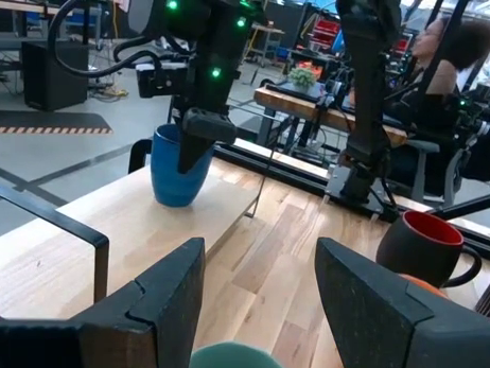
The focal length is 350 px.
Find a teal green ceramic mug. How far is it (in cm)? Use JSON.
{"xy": [225, 362], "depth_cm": 25.4}
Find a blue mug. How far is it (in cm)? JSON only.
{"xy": [178, 186], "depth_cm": 48.2}
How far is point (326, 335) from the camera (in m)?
0.412
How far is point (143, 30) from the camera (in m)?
0.336
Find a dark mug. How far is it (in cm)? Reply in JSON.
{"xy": [420, 248], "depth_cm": 46.3}
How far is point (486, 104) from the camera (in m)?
1.544
